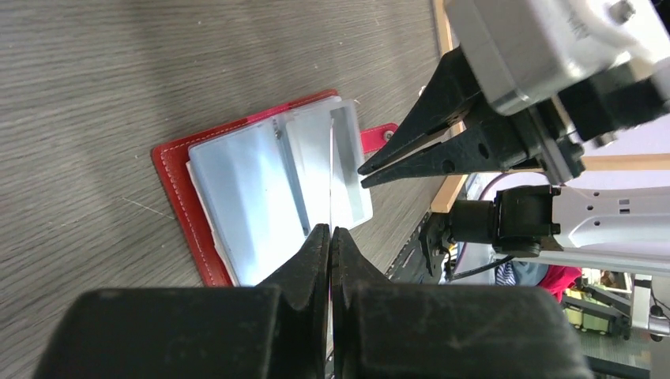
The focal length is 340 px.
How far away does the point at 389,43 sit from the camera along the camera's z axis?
0.360 m

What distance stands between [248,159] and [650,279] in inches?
38.71

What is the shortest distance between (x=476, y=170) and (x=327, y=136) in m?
0.111

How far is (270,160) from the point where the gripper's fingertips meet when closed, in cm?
7.7

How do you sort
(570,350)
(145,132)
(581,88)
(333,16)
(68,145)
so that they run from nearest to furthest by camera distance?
(570,350)
(581,88)
(68,145)
(145,132)
(333,16)

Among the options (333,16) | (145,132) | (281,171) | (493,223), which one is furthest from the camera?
(493,223)

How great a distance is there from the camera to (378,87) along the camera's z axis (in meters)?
0.341

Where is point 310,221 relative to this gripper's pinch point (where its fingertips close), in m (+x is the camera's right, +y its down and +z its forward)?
(-0.014, 0.003, 0.086)

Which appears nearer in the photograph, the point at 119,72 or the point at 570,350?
the point at 570,350

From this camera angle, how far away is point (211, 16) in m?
0.182

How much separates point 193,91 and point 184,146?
0.030 meters

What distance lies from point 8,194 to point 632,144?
62.9 centimetres

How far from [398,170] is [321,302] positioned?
14.3 cm

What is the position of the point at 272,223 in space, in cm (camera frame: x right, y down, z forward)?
(-3.8, 1.9, 20.9)

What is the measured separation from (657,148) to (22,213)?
2.071ft

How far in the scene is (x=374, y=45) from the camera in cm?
33.2

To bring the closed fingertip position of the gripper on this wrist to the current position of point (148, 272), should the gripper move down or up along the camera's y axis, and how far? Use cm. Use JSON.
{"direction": "down", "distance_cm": 2.0}

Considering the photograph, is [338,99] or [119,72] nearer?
[119,72]

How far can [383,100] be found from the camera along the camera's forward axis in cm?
35.0

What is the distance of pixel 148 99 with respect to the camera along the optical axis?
0.156 meters

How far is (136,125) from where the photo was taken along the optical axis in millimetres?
151

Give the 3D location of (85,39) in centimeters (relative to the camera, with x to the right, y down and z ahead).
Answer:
(-10.0, -6.1, 13.5)

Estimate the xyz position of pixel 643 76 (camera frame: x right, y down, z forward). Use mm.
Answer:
(71, -27, 78)

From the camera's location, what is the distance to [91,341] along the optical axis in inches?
1.21

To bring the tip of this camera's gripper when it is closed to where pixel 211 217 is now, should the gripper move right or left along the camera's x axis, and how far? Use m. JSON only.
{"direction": "left", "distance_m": 0.061}

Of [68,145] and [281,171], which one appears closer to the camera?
[68,145]

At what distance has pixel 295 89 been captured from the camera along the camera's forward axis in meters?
0.239
